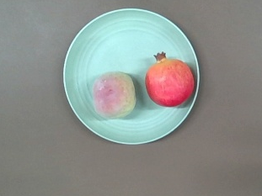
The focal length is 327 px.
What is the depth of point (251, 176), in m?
0.58
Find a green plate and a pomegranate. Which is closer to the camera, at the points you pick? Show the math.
Green plate: pixel (131, 38), depth ≈ 55.2 cm
Pomegranate: pixel (169, 82), depth ≈ 49.2 cm
Depths: 49.2 < 55.2
Closer: pomegranate
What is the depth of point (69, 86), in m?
0.55
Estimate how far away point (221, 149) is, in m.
0.58
